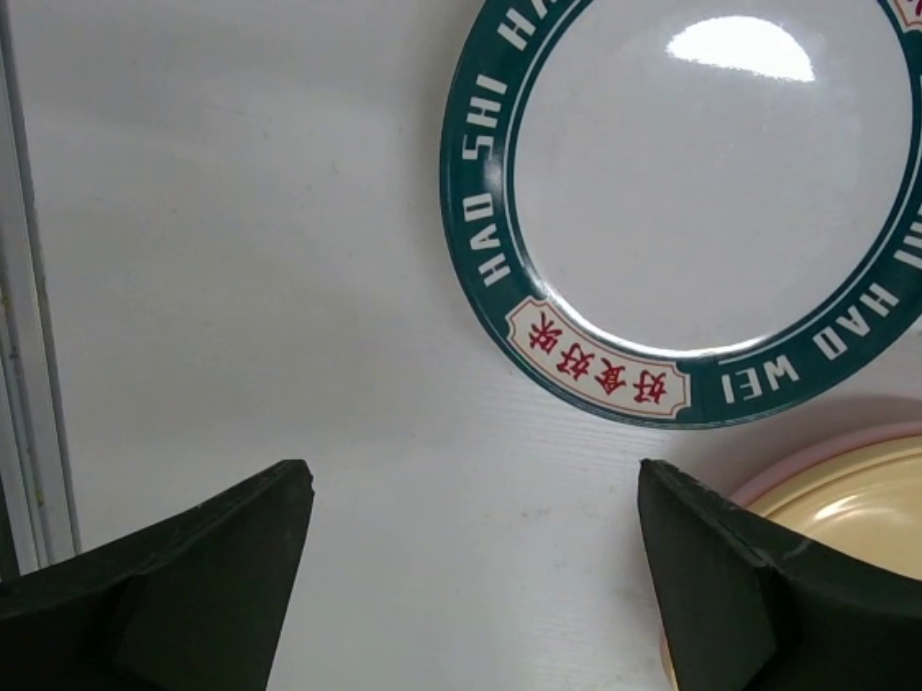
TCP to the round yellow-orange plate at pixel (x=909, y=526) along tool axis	48 mm
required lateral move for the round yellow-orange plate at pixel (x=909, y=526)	right
